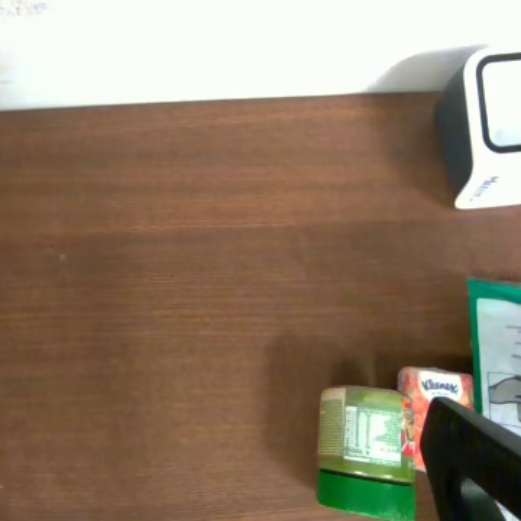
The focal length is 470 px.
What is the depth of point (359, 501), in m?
0.311
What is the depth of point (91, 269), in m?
0.434
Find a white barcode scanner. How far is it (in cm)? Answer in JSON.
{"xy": [502, 117], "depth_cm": 39.9}
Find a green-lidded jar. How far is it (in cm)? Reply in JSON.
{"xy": [363, 429], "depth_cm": 32.4}
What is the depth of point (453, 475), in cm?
8.4
